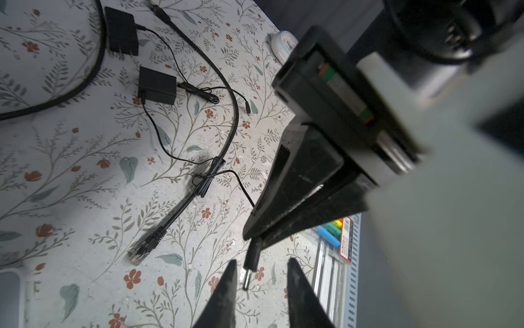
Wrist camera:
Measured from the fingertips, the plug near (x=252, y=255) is 1.3 centimeters away.
